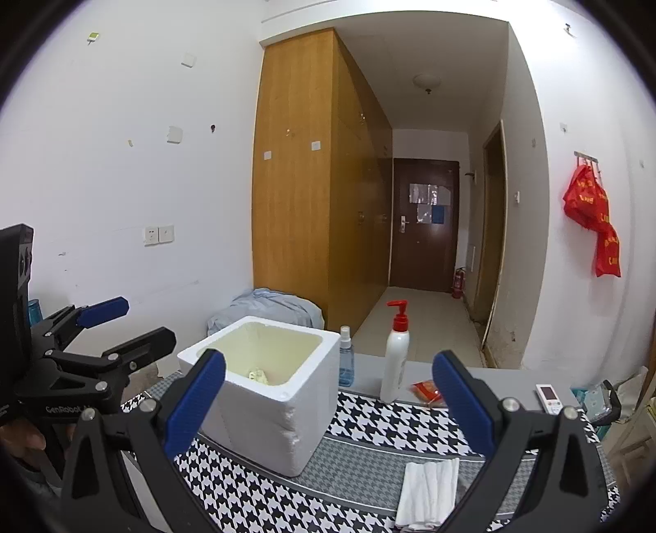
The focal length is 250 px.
In this image, is point (319, 139) over 300 centimetres away from the camera?
[A] Yes
[B] No
[B] No
between point (210, 288) and point (411, 456) which is further from camera
[A] point (411, 456)
[B] point (210, 288)
[B] point (210, 288)
Compute the depth of point (283, 166) in camera coordinates.
[A] 88 centimetres
[B] 261 centimetres
[C] 152 centimetres
[C] 152 centimetres
What is the true 3D distance from point (411, 456) to point (210, 288)?
[A] 72 centimetres
[B] 19 centimetres
[C] 141 centimetres
[D] 37 centimetres
[C] 141 centimetres
Estimate how far from the lens point (379, 344) is.
[A] 219 centimetres
[B] 104 centimetres
[A] 219 centimetres
